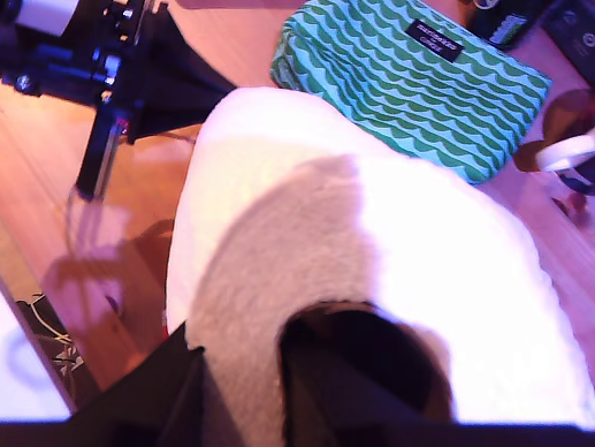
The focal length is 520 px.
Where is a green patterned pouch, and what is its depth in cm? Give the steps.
Pixel: (442, 97)
Opposite edges: (302, 8), (516, 149)
Apparent size = √((516 - 302)² + (149 - 8)²) = 256 px
Real size ≈ 22.1 cm
Depth = focal length · real size / apparent size = 520 · 22.1 / 256 = 44.9 cm
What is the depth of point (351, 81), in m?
0.459
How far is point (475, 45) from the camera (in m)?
0.476
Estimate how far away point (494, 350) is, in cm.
8.6
